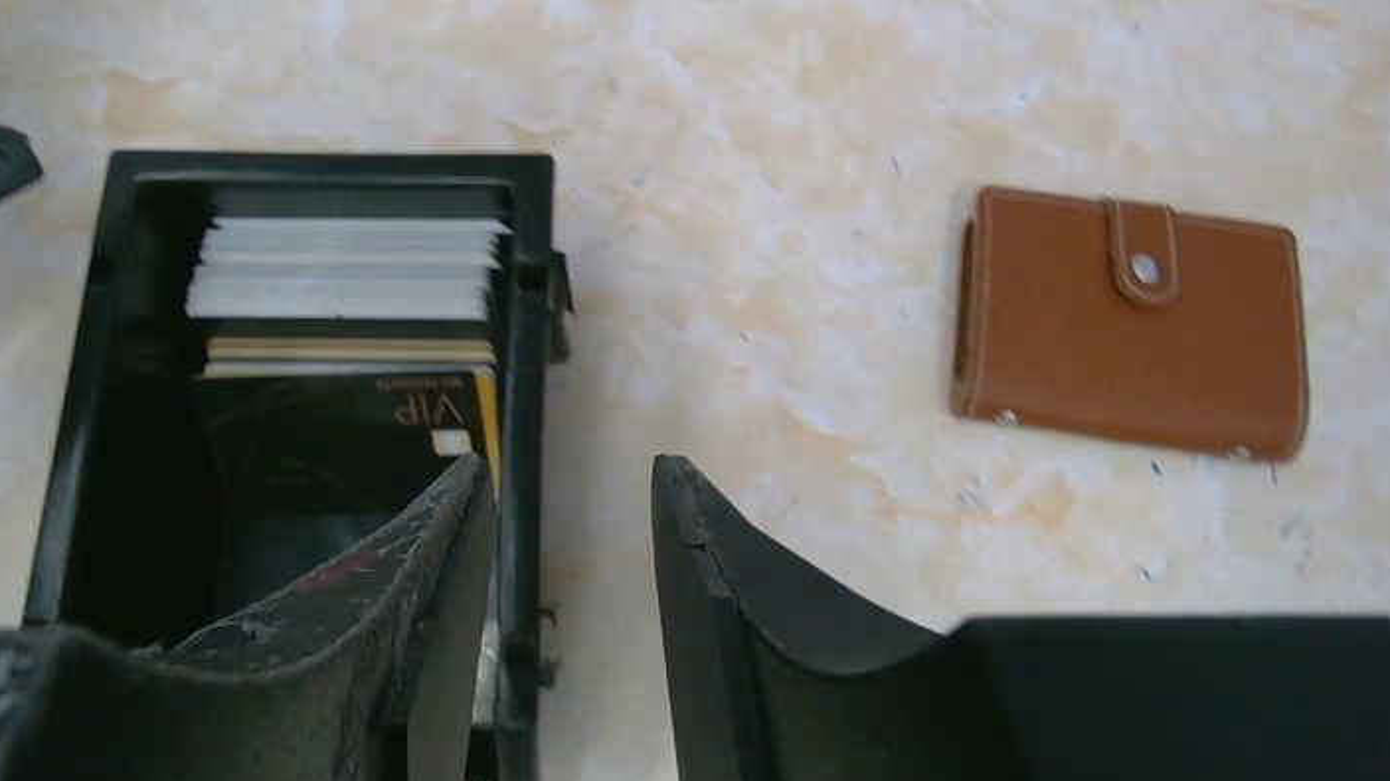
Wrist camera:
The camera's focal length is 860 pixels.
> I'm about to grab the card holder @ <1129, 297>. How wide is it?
107mm
